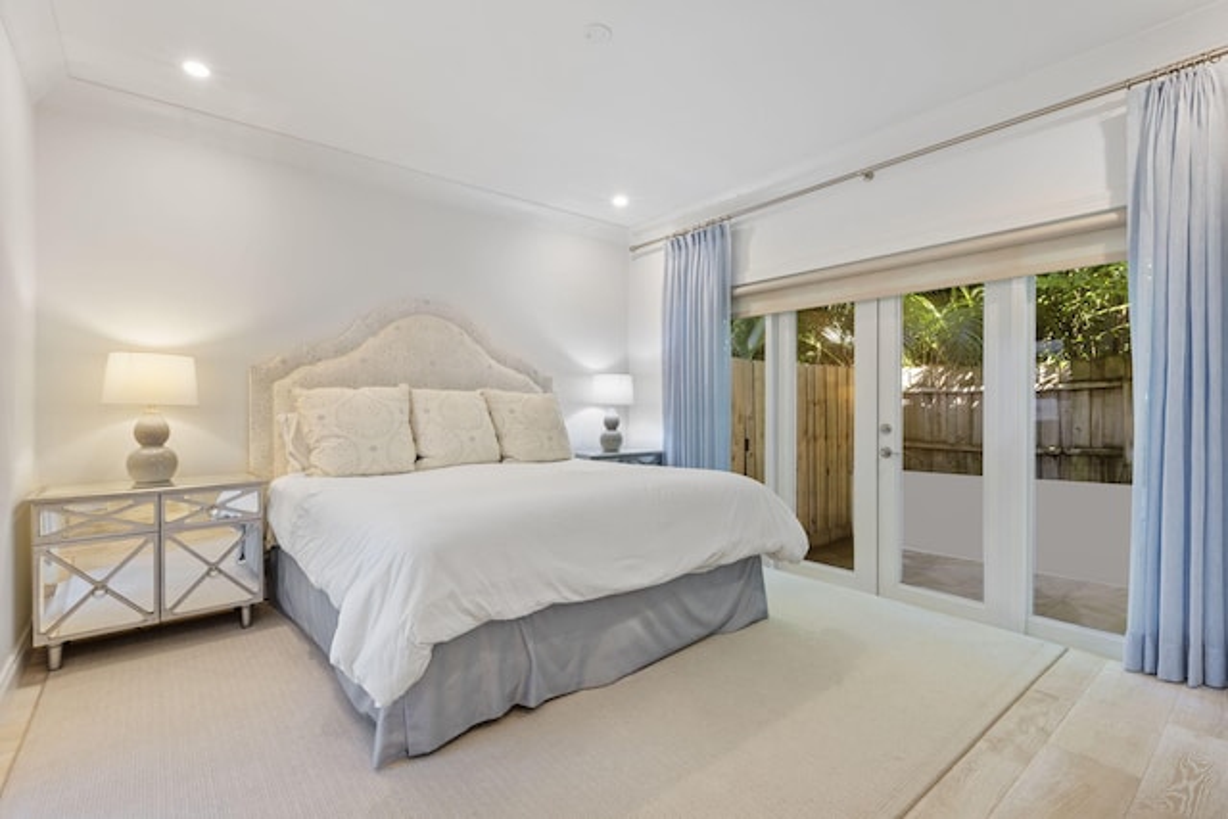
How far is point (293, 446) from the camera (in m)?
3.195
